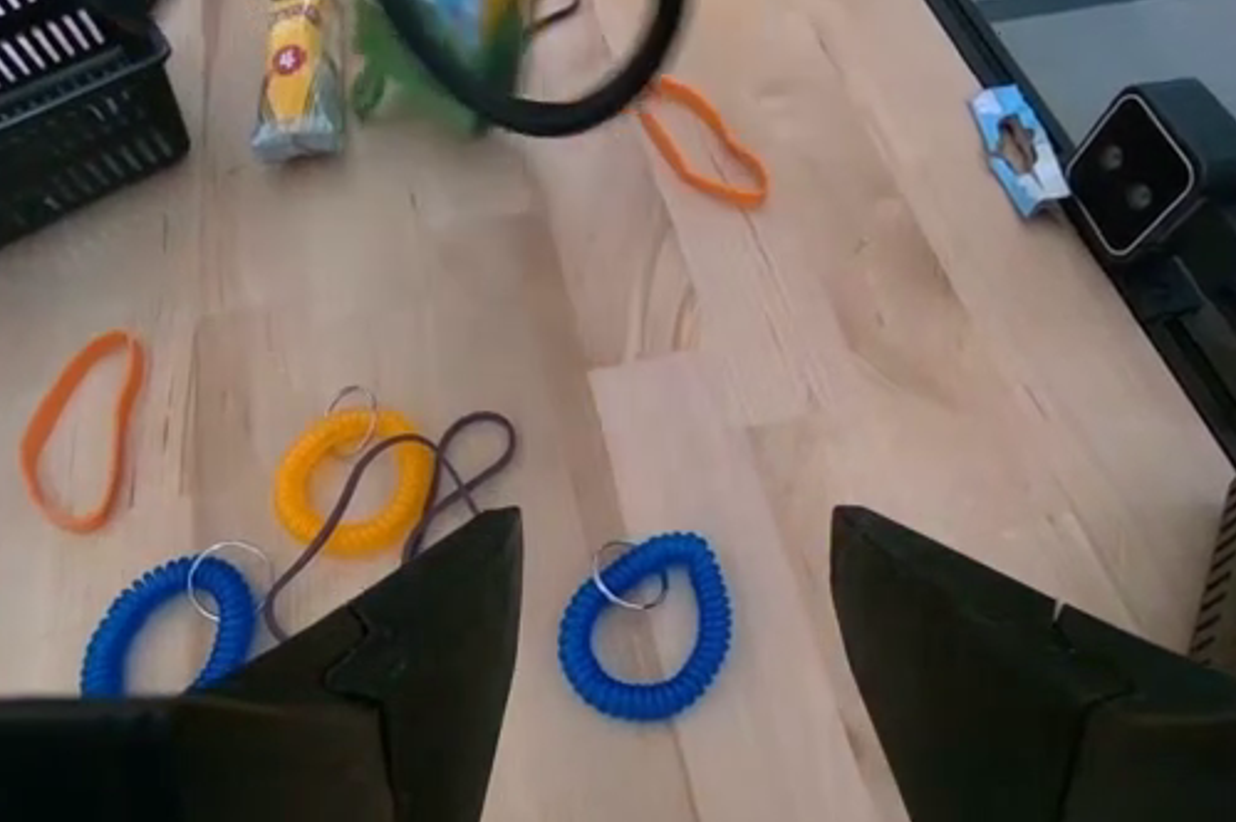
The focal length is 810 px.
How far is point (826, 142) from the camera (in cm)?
33.0
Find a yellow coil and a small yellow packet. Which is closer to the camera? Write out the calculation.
Yellow coil: at (335, 436), depth ≈ 27.2 cm
Small yellow packet: at (300, 125), depth ≈ 31.7 cm
Compare the depths: 27.2 < 31.7
Closer: yellow coil
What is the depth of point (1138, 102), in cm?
26.3
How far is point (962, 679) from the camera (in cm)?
7.4
